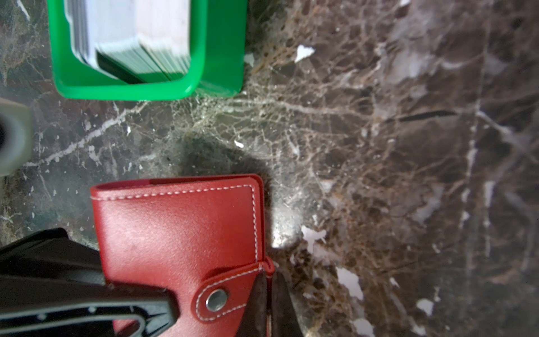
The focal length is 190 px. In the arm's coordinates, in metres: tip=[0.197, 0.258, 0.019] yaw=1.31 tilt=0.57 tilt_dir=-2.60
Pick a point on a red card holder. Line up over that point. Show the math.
Red card holder: at (180, 229)
Where the gripper would land: (272, 273)
Gap right in the image: about -0.031 m
Gap up in the image: about 0.028 m
Image right, in the arm's axes = (cos(yaw), sin(yaw)) = (cos(1.31), sin(1.31)) = (0.258, 0.966)
Image up, in the arm's axes = (-sin(yaw), cos(yaw)) = (-0.966, 0.258)
Move = gap right * image right + gap up * image up = -0.031 * (0.258, 0.966) + 0.028 * (-0.966, 0.258) = (-0.035, -0.023) m
New position = tip + move = (0.197, 0.258) + (-0.035, -0.023) = (0.162, 0.235) m
Length of the move = sqrt((-0.035)^2 + (-0.023)^2) = 0.042 m
Lined up before moving (within 0.02 m)? 0.042 >= 0.02, so no
